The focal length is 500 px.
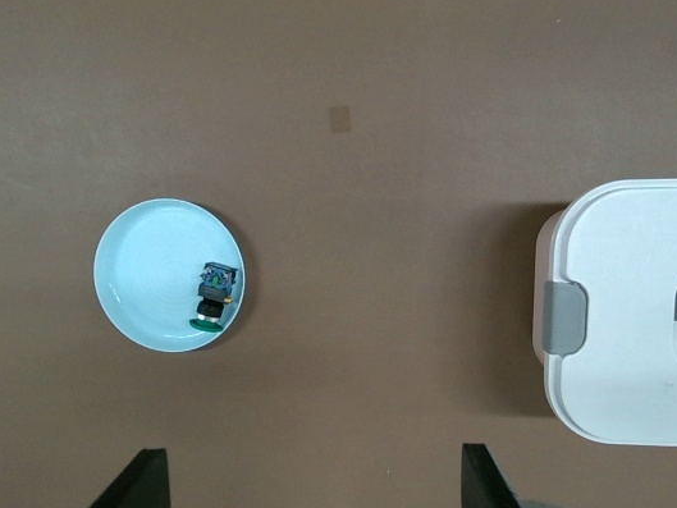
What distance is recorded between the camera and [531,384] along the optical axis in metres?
0.587

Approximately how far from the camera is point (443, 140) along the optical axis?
0.569 m

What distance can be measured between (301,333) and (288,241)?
0.114m

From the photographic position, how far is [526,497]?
0.601 m

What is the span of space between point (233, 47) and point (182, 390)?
1.384 feet

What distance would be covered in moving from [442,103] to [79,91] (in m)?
0.429

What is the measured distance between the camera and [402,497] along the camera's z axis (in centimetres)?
61.6

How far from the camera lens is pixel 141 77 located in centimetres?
59.3

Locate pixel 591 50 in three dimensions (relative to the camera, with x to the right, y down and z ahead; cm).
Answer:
(28.1, -22.6, 54.6)

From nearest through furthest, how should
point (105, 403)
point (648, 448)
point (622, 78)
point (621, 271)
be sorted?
point (621, 271), point (622, 78), point (648, 448), point (105, 403)

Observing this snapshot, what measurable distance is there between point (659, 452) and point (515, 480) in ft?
0.577

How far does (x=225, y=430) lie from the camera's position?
0.628 metres

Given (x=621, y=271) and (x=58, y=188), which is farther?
(x=58, y=188)

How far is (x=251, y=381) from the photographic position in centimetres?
61.8

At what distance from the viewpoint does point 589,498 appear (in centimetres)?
59.4

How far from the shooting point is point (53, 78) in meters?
0.603

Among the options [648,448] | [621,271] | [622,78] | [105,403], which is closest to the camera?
[621,271]

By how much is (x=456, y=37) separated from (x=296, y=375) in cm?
43.8

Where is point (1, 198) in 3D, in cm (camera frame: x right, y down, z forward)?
(-41.9, -6.8, 62.4)

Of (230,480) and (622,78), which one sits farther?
(230,480)

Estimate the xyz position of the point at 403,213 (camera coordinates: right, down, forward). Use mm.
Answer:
(77, -48, 581)

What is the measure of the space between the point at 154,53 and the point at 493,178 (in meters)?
0.421
